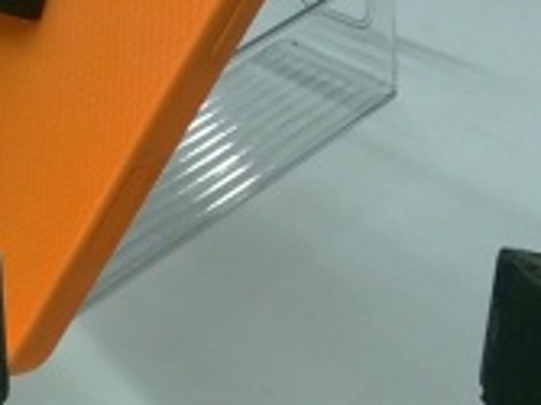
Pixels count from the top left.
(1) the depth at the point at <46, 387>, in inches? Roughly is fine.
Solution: 11 in.
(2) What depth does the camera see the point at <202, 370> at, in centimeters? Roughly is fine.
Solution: 27 cm.
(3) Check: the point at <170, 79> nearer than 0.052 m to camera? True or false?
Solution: False.
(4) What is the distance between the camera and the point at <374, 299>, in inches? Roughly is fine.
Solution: 11 in.
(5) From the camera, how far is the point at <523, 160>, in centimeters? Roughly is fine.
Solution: 32 cm.
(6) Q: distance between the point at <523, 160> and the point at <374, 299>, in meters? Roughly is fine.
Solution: 0.10 m.
